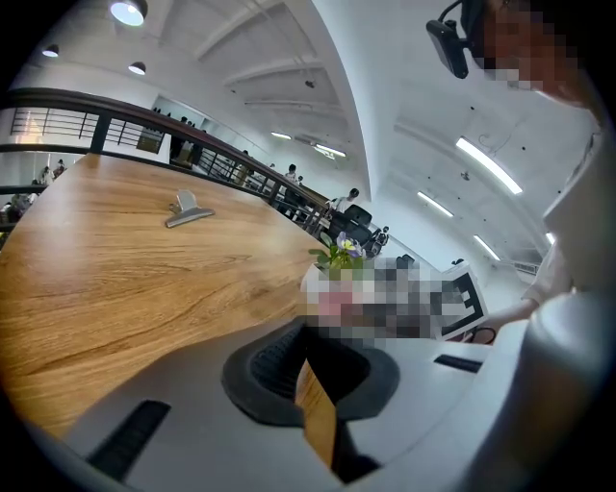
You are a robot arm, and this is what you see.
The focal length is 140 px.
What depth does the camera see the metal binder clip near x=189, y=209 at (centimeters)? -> 27.6 centimeters
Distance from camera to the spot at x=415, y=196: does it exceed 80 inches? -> Yes
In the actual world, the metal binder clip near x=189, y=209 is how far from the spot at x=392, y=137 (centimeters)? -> 392.4 centimeters
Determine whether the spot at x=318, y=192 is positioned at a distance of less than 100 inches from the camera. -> No
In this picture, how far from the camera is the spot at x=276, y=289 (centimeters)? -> 25.0 centimeters
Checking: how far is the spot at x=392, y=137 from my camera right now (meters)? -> 2.499 meters
